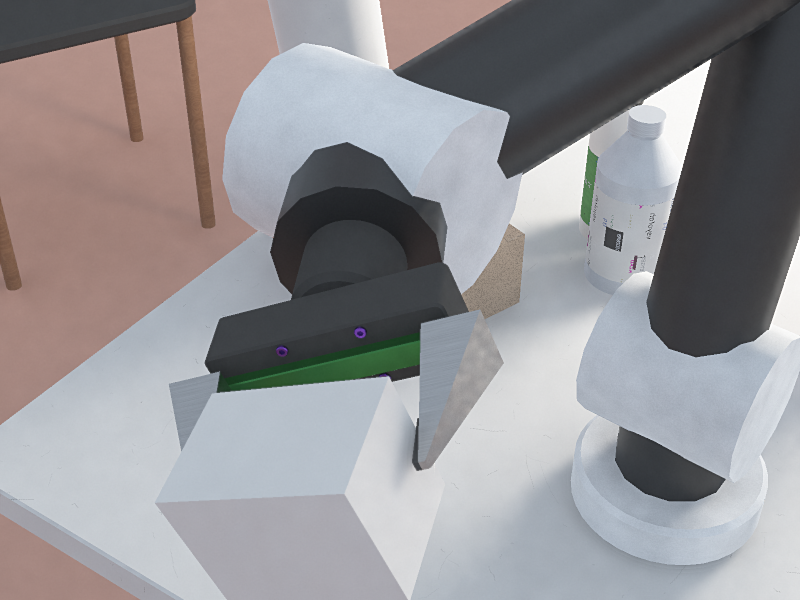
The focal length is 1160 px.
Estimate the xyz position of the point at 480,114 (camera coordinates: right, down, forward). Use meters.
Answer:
(0.036, -0.083, 0.523)

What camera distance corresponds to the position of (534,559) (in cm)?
78.0

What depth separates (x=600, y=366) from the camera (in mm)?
736

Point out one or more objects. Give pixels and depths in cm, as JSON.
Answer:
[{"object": "block", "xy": [305, 493], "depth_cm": 36.9}]

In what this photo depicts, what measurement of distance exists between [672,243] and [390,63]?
2169mm

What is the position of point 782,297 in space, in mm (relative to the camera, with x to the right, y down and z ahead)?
(331, -2, 1005)

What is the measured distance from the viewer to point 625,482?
78.8cm

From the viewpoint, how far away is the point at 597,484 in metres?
0.786

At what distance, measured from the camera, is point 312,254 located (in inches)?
19.38

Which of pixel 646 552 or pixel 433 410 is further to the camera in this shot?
pixel 646 552

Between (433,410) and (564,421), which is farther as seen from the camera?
(564,421)

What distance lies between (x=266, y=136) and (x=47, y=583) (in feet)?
3.956

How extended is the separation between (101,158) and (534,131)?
2.026m

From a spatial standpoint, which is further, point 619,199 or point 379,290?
point 619,199

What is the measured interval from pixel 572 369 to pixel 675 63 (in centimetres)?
39.6

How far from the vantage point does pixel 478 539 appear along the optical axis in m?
0.793

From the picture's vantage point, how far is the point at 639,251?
974 millimetres

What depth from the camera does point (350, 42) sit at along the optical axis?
860 mm
